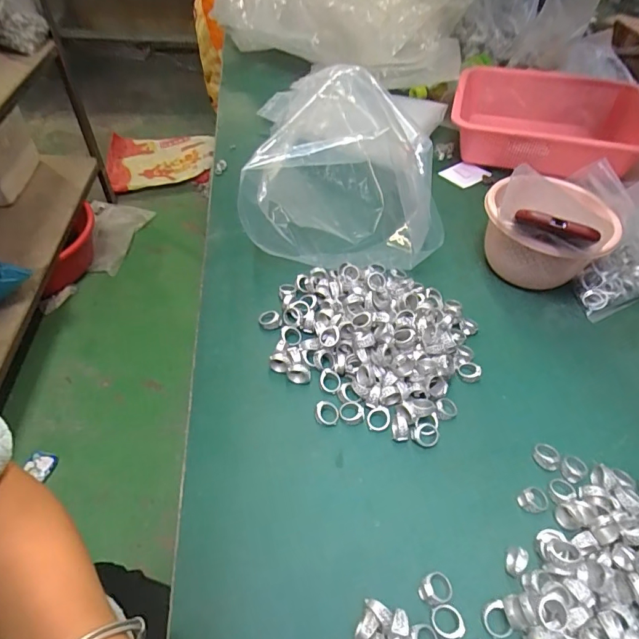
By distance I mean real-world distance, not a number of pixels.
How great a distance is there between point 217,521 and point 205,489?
0.029m

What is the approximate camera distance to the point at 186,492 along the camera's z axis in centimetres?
37.2

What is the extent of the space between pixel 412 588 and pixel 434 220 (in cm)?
39.2

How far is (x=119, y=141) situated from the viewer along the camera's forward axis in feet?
6.791

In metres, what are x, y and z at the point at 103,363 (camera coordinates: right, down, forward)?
(-0.652, 0.133, 1.361)

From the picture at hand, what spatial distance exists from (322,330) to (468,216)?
324 mm

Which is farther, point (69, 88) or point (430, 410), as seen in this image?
point (69, 88)

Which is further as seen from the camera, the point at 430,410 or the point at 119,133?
the point at 119,133

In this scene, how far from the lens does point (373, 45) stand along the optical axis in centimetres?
77.9

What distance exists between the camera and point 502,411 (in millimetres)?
442

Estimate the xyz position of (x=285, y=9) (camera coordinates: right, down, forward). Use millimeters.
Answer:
(-64, -584, 851)

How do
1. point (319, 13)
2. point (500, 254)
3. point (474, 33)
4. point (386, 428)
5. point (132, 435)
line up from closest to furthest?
point (386, 428)
point (500, 254)
point (319, 13)
point (474, 33)
point (132, 435)

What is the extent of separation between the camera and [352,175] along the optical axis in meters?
0.626

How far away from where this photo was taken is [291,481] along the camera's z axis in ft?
1.254

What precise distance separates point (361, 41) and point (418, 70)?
11.4 cm

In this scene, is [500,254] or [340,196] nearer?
[500,254]

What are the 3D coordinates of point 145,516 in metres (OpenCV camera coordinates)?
(-0.398, 0.451, 1.033)

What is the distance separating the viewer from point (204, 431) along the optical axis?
0.405 meters

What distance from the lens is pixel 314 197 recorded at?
2.175 feet

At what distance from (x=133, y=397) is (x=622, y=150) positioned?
1239 mm

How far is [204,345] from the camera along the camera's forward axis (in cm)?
46.6

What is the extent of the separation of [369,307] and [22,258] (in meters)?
1.228

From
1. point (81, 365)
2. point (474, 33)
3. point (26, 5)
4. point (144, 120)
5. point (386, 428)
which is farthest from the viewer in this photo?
point (144, 120)
